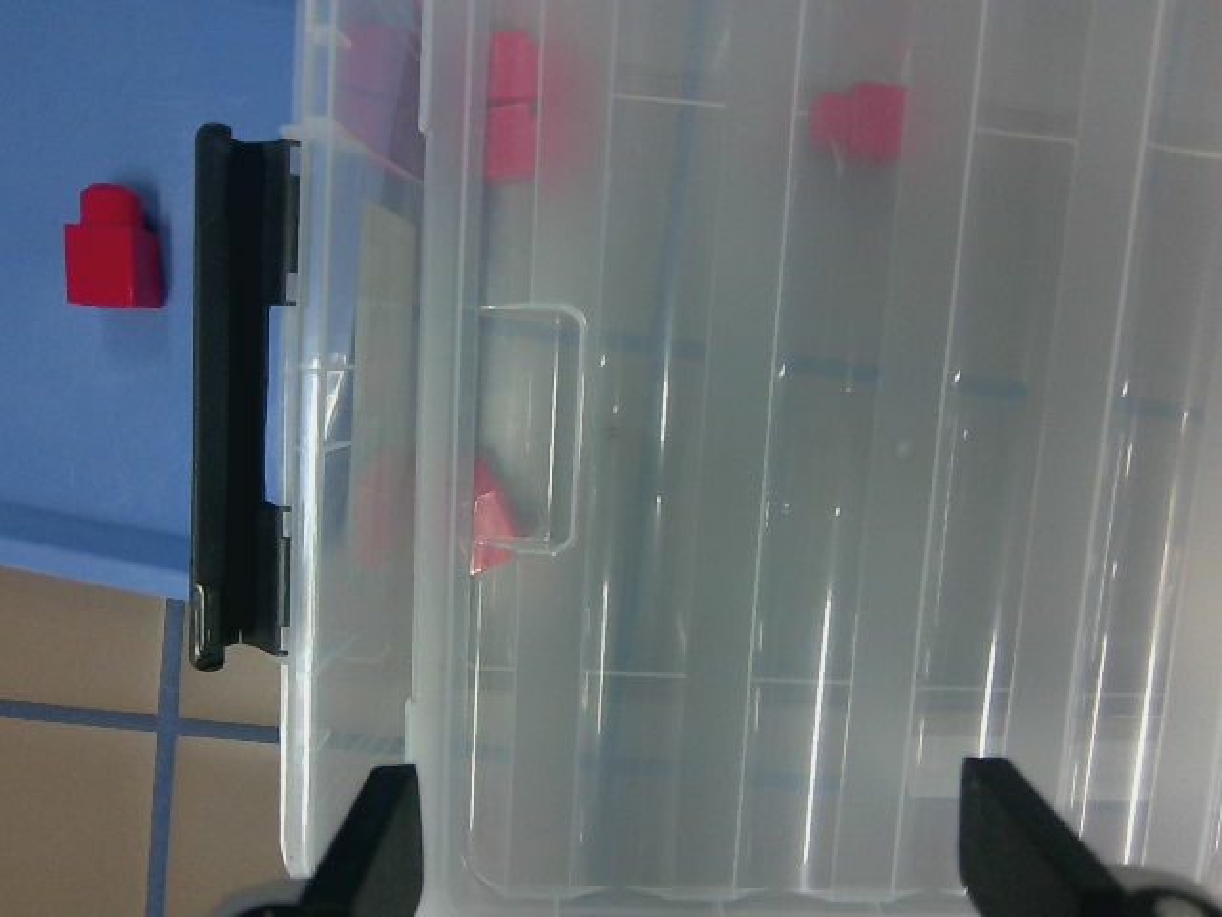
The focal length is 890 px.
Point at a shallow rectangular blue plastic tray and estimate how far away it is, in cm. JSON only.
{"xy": [107, 85], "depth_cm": 43.1}
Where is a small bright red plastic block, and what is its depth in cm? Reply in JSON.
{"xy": [111, 256], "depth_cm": 41.4}
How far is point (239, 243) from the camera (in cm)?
28.3
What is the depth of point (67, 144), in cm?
43.4
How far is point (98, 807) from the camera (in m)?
0.484
